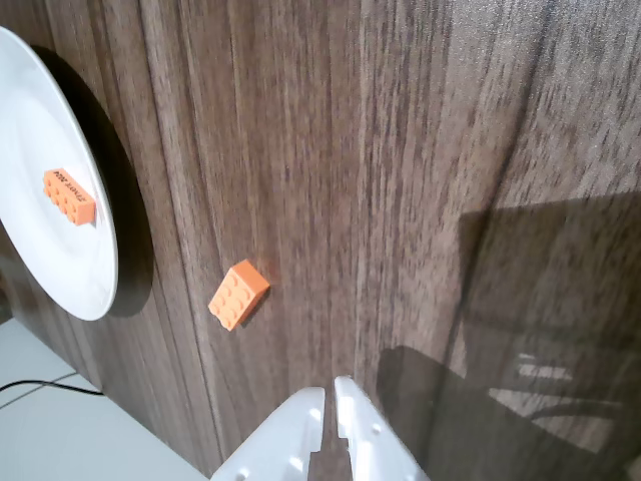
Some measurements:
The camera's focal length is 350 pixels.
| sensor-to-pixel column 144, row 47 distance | 0.15 m. |
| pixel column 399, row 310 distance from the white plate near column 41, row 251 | 0.30 m. |
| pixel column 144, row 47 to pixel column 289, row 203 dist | 0.10 m. |
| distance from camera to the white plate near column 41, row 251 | 0.29 m. |
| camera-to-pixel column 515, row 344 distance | 0.11 m. |
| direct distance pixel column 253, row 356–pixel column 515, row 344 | 0.12 m. |
